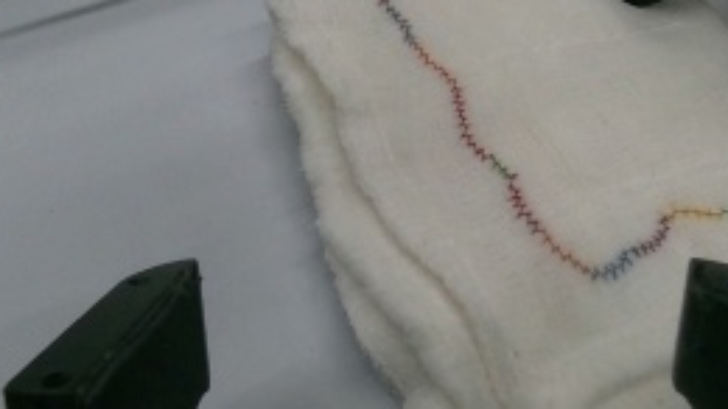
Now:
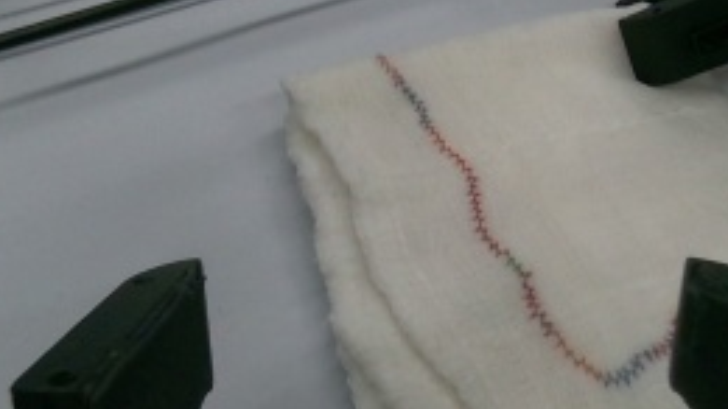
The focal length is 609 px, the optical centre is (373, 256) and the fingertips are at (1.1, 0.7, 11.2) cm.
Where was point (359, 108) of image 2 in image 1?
[343, 25]
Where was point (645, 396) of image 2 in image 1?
[633, 289]
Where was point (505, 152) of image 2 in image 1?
[489, 64]
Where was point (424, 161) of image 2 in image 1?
[408, 73]
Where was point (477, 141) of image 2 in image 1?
[461, 54]
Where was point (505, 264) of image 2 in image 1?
[491, 168]
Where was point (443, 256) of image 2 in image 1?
[429, 161]
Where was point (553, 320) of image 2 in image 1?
[539, 219]
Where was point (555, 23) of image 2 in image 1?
out of view
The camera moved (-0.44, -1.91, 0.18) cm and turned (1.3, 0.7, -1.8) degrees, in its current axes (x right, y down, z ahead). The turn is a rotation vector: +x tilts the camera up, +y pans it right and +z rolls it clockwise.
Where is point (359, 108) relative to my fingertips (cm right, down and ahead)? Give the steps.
Same point in image 1: (343, 25)
Lens distortion: small
With the camera's turn undone = (343, 25) rotated by (-1.3, -0.7, 1.8) degrees = (343, 40)
Disparity in y = 40 - 108 = -68 px
Pixels from centre = 40 - 256 = -216 px
Depth = (focal length · move down - pixels from centre · move ahead) / disparity = (609 · (-1.91) - (-216) · 0.18) / (-68) = (-1163.19 - (-38.88)) / (-68) = -1124.31 / (-68) = 16.5 cm
Right of the camera = (x - centre x) · depth / focal length = (359 - 373) · 16.5 / 609 = -0.4 cm
Down from the camera = (y - centre y) · depth / focal length = (108 - 256) · 16.5 / 609 = -4.0 cm
Offset = (right, down, depth) - fingertips = (-0.4, -4.0, 16.5) - (1.1, 0.7, 11.2) = (-1.5, -4.7, 5.3) cm
If I closed now, would that point be between the fingertips? no
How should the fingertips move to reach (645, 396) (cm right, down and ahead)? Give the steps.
Same point in image 1: (633, 289)
Lens distortion: small
With the camera's turn undone = (633, 289) rotated by (-1.3, -0.7, 1.8) degrees = (623, 311)
Disparity in y = 311 - 396 = -85 px
Pixels from centre = 311 - 256 = 55 px
Depth = (focal length · move down - pixels from centre · move ahead) / disparity = (609 · (-1.91) - 55 · 0.18) / (-85) = (-1163.19 - 9.9) / (-85) = -1173.09 / (-85) = 13.8 cm
Right of the camera = (x - centre x) · depth / focal length = (645 - 373) · 13.8 / 609 = 6.2 cm
Down from the camera = (y - centre y) · depth / focal length = (396 - 256) · 13.8 / 609 = 3.2 cm
Offset = (right, down, depth) - fingertips = (6.2, 3.2, 13.8) - (1.1, 0.7, 11.2) = (5.1, 2.5, 2.6) cm
If I closed now, would that point be between the fingertips? no
